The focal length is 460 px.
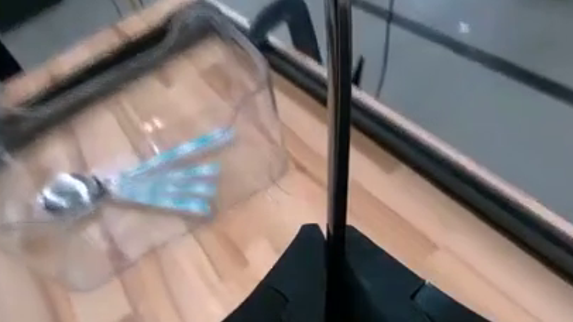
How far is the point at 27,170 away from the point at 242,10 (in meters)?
1.993

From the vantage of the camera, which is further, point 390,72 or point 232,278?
point 390,72

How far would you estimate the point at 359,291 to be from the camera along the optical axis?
3.23 inches

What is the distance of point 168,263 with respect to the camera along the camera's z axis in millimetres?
394

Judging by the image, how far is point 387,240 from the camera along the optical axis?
1.171 feet

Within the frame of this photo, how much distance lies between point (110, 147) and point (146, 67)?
14.1 cm

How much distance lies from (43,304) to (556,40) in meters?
1.832

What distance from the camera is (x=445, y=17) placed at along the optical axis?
6.273ft

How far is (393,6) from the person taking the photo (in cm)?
206.6

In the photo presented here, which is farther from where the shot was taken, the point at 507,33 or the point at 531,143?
the point at 507,33

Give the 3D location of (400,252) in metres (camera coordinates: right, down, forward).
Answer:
(0.087, 0.070, 0.348)

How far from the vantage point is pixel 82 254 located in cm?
42.2

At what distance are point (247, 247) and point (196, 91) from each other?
0.242 metres

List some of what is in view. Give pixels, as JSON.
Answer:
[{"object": "dark spoon", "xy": [335, 91]}]

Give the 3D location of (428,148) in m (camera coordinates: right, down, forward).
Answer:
(0.120, -0.010, 0.384)

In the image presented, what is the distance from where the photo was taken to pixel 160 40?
63.3 centimetres

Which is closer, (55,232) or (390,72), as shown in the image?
(55,232)

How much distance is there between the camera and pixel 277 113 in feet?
1.593
